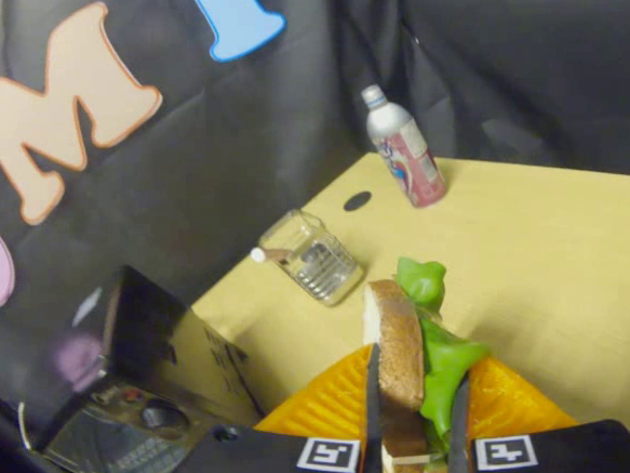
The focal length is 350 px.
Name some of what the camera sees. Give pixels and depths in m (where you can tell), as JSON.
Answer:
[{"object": "clear glass mug", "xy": [308, 255]}, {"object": "black toaster oven", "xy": [135, 391]}, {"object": "plastic bottle", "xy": [403, 147], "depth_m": 0.419}, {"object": "wooden table", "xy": [605, 298], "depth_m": 0.212}]

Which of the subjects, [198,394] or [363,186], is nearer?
[198,394]

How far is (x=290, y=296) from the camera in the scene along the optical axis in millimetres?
468

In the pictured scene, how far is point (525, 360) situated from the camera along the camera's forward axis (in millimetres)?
221

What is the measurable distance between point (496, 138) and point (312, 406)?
36.86 inches

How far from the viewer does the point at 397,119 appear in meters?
0.404

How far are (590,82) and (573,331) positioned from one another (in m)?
0.643

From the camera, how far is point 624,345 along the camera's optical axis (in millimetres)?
174

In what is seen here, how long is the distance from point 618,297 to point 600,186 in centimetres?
17.6

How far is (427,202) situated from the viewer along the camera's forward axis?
0.450 m

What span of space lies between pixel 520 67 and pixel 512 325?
0.693 meters

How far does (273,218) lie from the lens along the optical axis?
2.320 ft

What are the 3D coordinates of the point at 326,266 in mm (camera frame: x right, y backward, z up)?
(12, -392, -38)

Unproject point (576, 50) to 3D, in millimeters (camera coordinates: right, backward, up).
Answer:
(493, -465, 429)

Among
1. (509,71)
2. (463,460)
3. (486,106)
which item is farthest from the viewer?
(486,106)

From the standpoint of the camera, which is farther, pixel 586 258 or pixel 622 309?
pixel 586 258

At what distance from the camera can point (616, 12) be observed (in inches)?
13.01

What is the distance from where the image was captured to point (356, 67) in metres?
0.662
